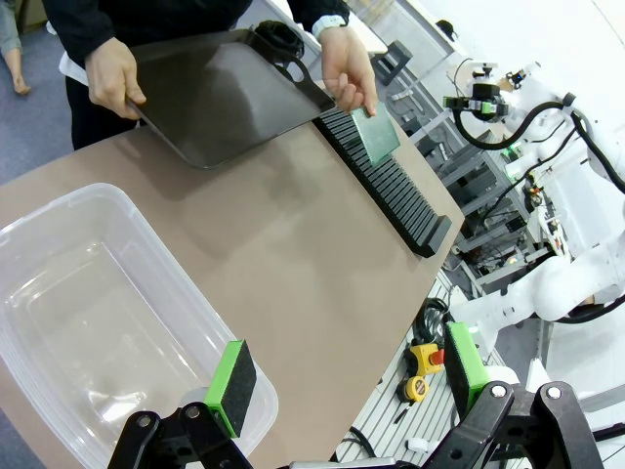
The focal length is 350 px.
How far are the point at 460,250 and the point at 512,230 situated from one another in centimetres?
48.9

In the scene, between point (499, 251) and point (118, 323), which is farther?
point (499, 251)

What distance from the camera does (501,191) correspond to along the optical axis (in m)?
2.006

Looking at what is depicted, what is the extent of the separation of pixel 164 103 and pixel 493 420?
0.556 m

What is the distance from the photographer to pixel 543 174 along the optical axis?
2078 millimetres

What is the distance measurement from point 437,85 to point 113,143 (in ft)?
11.157

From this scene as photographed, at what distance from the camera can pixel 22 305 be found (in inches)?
12.24

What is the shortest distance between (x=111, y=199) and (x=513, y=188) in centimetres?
200.1

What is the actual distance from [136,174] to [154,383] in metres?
0.300

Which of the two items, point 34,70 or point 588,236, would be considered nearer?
point 34,70

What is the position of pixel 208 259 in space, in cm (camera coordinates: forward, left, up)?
(49.9, 15.1, -2.9)

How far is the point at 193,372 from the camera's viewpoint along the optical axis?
1.350ft

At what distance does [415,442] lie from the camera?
2.325 feet

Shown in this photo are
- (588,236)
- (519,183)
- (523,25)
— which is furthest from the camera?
(523,25)

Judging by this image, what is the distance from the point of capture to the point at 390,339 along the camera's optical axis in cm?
65.2

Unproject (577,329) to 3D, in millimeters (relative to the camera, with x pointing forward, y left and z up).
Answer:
(2459, -2366, -802)

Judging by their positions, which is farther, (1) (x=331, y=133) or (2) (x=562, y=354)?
(2) (x=562, y=354)

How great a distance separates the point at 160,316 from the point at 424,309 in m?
0.719

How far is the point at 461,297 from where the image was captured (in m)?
1.110

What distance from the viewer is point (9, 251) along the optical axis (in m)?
0.260

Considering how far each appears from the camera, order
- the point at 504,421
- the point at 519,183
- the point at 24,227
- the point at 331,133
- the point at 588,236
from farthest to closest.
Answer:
the point at 588,236 > the point at 519,183 > the point at 331,133 > the point at 24,227 > the point at 504,421

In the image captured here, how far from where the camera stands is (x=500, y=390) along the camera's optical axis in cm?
8.8

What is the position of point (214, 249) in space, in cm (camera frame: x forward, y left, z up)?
(51.2, 14.5, -1.5)
